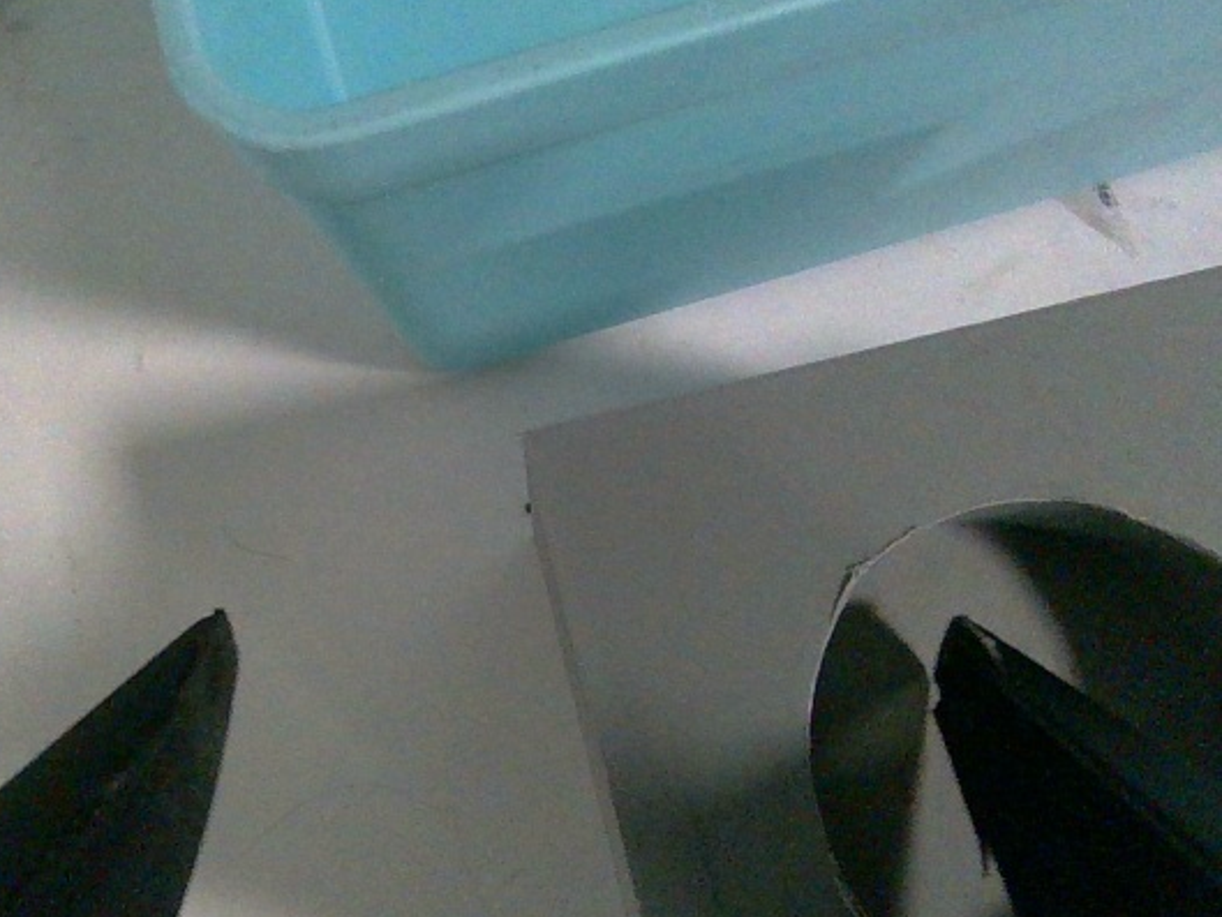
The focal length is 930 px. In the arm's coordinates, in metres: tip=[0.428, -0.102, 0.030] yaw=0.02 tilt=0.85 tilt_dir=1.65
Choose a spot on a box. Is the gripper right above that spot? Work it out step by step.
Box: at (763, 546)
Spot straight below the gripper: (562, 625)
Error right in the picture ≈ 0.021 m
Error up in the picture ≈ 0.007 m
Picture right, in the arm's axes = (cos(yaw), sin(yaw)) = (cos(0.02), sin(0.02)) = (1.000, 0.020)
Picture up, in the arm's axes = (-sin(yaw), cos(yaw)) = (-0.020, 1.000)
Move = error right * picture right + error up * picture up = 0.021 * (1.000, 0.020) + 0.007 * (-0.020, 1.000) = (0.021, 0.007) m
Goal = tip + move = (0.428, -0.102) + (0.021, 0.007) = (0.449, -0.095) m
Distance to move = sqrt(0.021^2 + 0.007^2) = 0.022 m
Lined up (within 0.02 m)? 0.022 >= 0.02, so no
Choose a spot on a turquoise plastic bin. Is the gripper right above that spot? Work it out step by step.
Turquoise plastic bin: at (567, 95)
Spot straight below the gripper: (562, 625)
Error right in the picture ≈ 0.000 m
Error up in the picture ≈ 0.045 m
Picture right, in the arm's axes = (cos(yaw), sin(yaw)) = (cos(0.02), sin(0.02)) = (1.000, 0.020)
Picture up, in the arm's axes = (-sin(yaw), cos(yaw)) = (-0.020, 1.000)
Move = error right * picture right + error up * picture up = 0.000 * (1.000, 0.020) + 0.045 * (-0.020, 1.000) = (-0.001, 0.045) m
Goal = tip + move = (0.428, -0.102) + (-0.001, 0.045) = (0.427, -0.057) m
Distance to move = sqrt((-0.001)^2 + 0.045^2) = 0.045 m
Lined up (within 0.02 m)? 0.045 >= 0.02, so no
